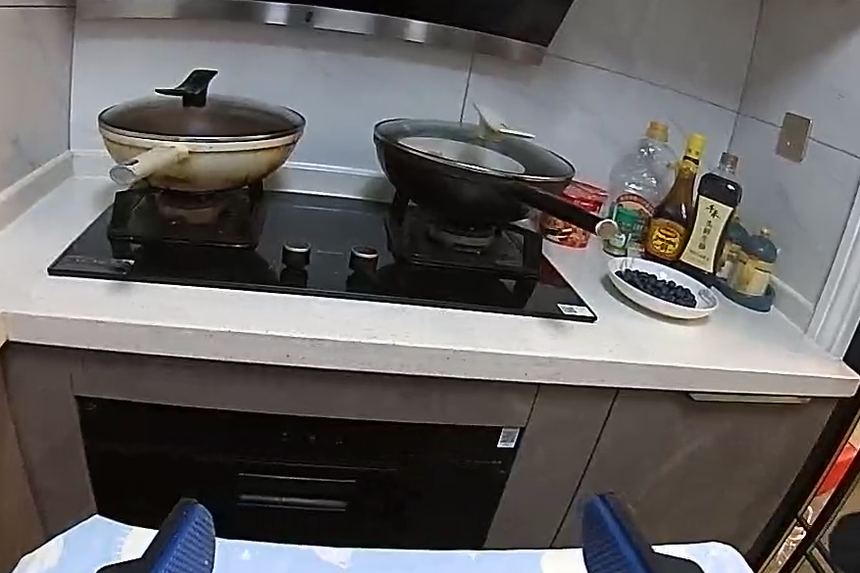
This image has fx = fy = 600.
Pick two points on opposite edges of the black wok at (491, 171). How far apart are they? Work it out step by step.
Real size: about 14.5 cm
Opposite edges: (489, 226), (493, 131)
Size in pixels = sqrt((493 - 489)^2 + (226 - 131)^2) = 95 px
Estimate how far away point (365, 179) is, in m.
1.159
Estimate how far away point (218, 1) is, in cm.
91.8
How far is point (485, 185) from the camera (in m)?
0.811
